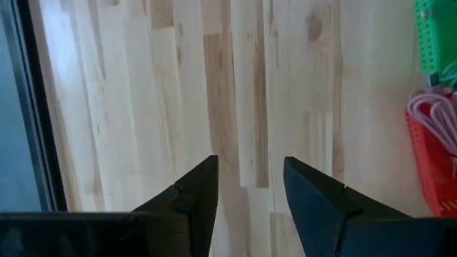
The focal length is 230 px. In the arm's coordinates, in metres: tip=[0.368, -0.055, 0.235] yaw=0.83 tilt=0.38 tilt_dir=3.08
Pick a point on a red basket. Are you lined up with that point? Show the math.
Red basket: at (438, 183)
Spot straight below the gripper: (277, 134)
Offset right in the picture ≈ 0.179 m
Offset up in the picture ≈ -0.049 m
Picture right, in the arm's axes = (cos(yaw), sin(yaw)) = (cos(0.83), sin(0.83)) = (0.675, 0.738)
Picture up, in the arm's axes = (-sin(yaw), cos(yaw)) = (-0.738, 0.675)
Move = offset right × picture right + offset up × picture up = 0.179 × (0.675, 0.738) + (-0.049) × (-0.738, 0.675) = (0.157, 0.099) m
New position = tip + move = (0.368, -0.055) + (0.157, 0.099) = (0.525, 0.044) m
Length of the move = √(0.157² + 0.099²) = 0.186 m
Lined up (within 0.02 m)? 0.186 ≥ 0.02, so no
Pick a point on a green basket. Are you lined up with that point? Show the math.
Green basket: at (443, 43)
Spot straight below the gripper: (277, 134)
Offset right in the picture ≈ 0.160 m
Offset up in the picture ≈ 0.095 m
Picture right, in the arm's axes = (cos(yaw), sin(yaw)) = (cos(0.83), sin(0.83)) = (0.675, 0.738)
Picture up, in the arm's axes = (-sin(yaw), cos(yaw)) = (-0.738, 0.675)
Move = offset right × picture right + offset up × picture up = 0.160 × (0.675, 0.738) + 0.095 × (-0.738, 0.675) = (0.038, 0.182) m
New position = tip + move = (0.368, -0.055) + (0.038, 0.182) = (0.406, 0.127) m
Length of the move = √(0.038² + 0.182²) = 0.186 m
Lined up (within 0.02 m)? 0.186 ≥ 0.02, so no
